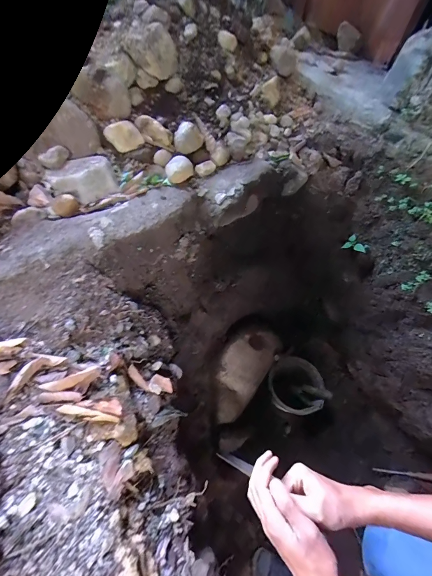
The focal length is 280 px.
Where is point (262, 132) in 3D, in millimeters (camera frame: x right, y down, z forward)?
(136, -457, 836)

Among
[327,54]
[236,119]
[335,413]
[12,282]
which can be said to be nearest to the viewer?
[12,282]

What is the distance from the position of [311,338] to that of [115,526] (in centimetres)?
99.2

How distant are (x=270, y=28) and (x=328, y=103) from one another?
0.326 m

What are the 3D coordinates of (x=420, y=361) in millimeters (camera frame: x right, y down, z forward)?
(645, 233, 897)

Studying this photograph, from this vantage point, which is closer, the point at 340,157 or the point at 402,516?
the point at 402,516

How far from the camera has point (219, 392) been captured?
126.0cm

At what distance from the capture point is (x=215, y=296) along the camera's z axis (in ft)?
3.734

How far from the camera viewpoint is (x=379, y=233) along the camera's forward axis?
2.939ft

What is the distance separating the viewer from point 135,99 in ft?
2.649

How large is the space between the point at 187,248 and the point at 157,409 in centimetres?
39.2

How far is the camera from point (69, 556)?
1.271 ft

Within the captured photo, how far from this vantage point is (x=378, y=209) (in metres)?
0.879

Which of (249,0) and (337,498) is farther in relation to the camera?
(249,0)

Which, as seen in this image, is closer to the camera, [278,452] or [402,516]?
[402,516]

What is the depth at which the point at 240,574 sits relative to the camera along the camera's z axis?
897mm

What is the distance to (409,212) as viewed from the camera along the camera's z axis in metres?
0.815

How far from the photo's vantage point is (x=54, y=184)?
64.7 cm

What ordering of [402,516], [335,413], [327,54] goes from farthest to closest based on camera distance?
[335,413] > [327,54] > [402,516]

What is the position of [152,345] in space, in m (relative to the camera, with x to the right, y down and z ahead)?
(-0.146, 0.133, 0.660)

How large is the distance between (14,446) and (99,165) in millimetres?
596

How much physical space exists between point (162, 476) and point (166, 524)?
0.073 m

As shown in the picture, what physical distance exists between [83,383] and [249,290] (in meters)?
0.758
